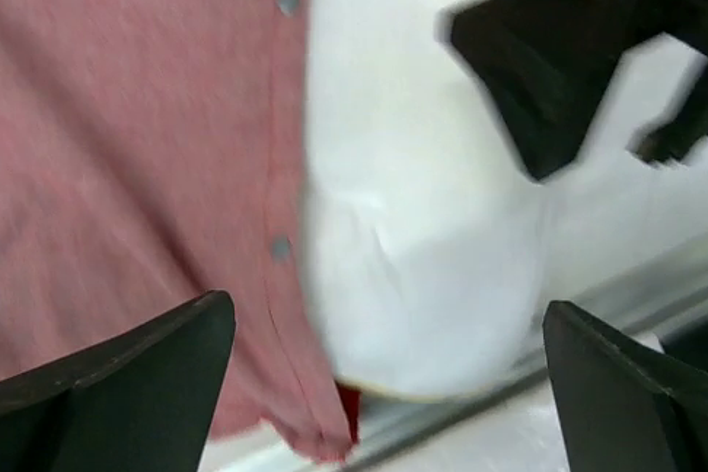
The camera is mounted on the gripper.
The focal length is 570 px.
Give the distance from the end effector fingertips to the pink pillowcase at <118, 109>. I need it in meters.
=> 0.224m
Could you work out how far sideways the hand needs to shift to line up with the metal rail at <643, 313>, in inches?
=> 7.4in to the right
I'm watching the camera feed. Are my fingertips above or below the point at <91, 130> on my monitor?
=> below
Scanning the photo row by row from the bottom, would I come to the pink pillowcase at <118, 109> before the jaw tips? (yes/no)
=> no
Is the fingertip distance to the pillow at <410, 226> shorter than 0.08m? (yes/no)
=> no
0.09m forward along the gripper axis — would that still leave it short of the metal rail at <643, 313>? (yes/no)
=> yes
